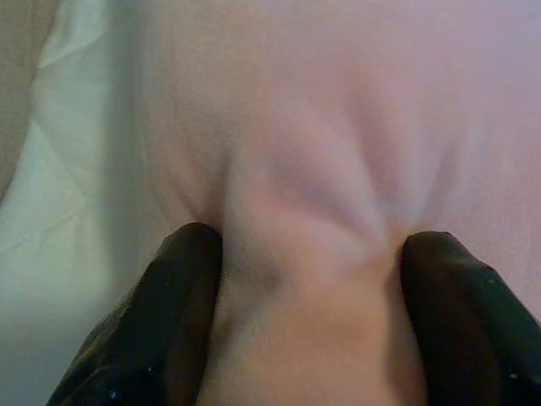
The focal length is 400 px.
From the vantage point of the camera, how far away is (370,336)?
8.1 cm

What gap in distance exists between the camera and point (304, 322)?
78mm

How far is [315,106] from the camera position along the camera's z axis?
0.09 m

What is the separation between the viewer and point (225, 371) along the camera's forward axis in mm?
76

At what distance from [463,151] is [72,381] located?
0.10 metres

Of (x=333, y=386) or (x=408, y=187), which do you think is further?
(x=408, y=187)

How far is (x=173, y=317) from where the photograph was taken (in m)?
0.07

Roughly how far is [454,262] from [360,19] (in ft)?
0.20

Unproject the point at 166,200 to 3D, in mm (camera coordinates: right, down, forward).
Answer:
(-26, 0, 103)

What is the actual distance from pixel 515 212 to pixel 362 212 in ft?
0.15

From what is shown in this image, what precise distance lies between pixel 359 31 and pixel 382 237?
49 mm

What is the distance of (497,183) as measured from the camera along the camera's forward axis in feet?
0.34

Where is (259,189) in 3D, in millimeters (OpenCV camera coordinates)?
(-2, -3, 88)

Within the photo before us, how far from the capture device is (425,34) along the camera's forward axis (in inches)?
3.92

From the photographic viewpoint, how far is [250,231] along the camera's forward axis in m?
0.09

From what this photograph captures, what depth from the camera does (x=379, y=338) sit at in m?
0.08

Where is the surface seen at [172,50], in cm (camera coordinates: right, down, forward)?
(-2.5, -3.8, 10.2)

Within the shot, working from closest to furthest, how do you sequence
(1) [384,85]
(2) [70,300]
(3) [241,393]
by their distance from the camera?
(3) [241,393] → (1) [384,85] → (2) [70,300]

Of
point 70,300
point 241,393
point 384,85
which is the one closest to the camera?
point 241,393

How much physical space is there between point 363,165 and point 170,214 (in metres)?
0.05

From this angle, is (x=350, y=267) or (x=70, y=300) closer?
(x=350, y=267)

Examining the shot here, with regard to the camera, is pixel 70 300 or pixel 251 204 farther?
pixel 70 300

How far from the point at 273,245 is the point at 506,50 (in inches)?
3.25
